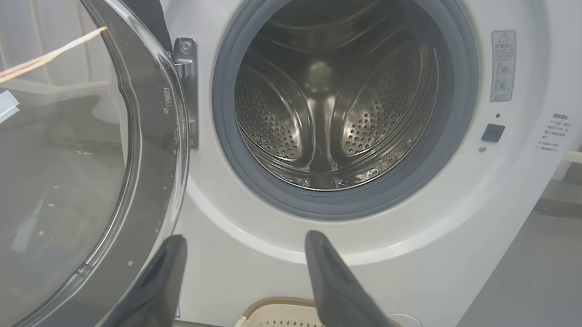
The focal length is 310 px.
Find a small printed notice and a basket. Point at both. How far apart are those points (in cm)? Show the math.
Small printed notice: pixel (557, 128), depth ≈ 35.6 cm
Basket: pixel (281, 316), depth ≈ 55.1 cm
Gap across the image ≈ 42.9 cm
Depth gap = 55.1 - 35.6 = 19.5 cm
Distance = sqrt(gap across the image^2 + depth gap^2) = sqrt(42.9^2 + 19.5^2) = 47.1 cm
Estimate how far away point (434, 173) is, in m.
0.421
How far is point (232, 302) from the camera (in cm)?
57.3
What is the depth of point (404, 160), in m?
0.428
